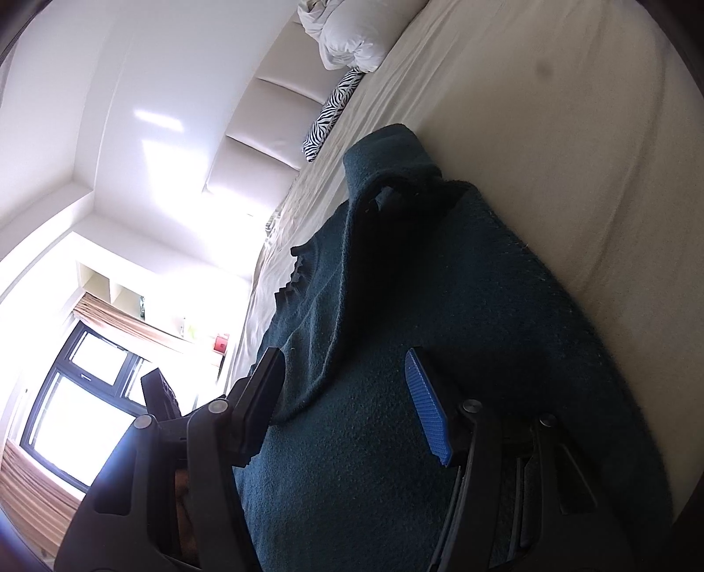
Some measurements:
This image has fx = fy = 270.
Let me know the depth of the point at (x=346, y=108). Reply in plain English. Its depth is about 3.6 feet.
I'd like the distance from the camera to the point at (x=227, y=220). Reply in plain English. I'd say 7.0 feet.
Can you measure the point at (x=549, y=154) to the point at (x=346, y=108)? Reply in plain English. Around 4.3 feet, point to point.
Give the 3D distance separating the point at (x=175, y=127) and the point at (x=227, y=220). Reply in plain English. Best guess: 3.1 feet.
Where along the depth axis is the point at (x=177, y=277), counting from the camera? Reply in plain English. It's roughly 7.1 feet from the lens.
Tell me which of the point at (x=549, y=154) and the point at (x=175, y=127) is more distant from the lens. Reply in plain English. Probably the point at (x=175, y=127).
